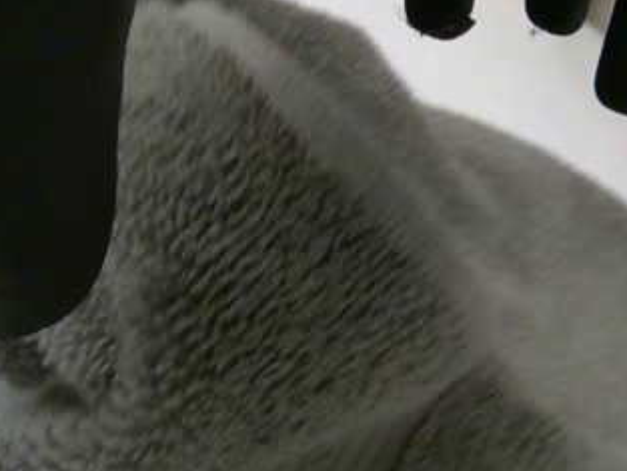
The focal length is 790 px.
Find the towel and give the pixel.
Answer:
(341,435)

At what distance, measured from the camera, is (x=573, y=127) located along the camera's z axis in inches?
23.83

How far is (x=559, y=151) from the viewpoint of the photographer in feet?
1.835

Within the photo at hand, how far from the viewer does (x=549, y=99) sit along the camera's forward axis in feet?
2.076

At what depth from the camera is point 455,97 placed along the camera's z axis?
0.562 meters
